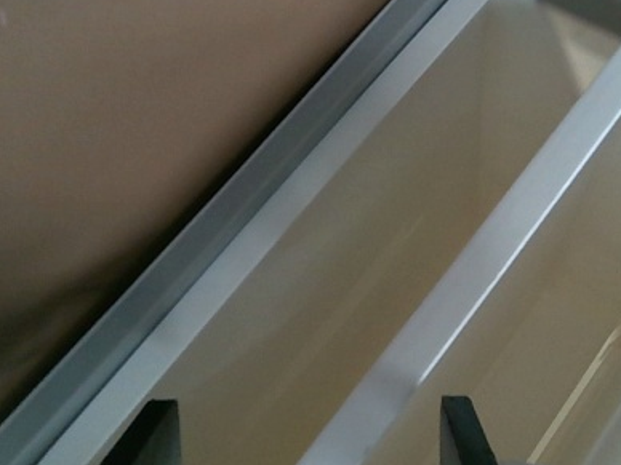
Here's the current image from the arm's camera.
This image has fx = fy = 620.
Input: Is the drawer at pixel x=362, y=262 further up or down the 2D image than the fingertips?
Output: Up.
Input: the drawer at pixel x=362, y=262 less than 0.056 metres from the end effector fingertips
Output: No.
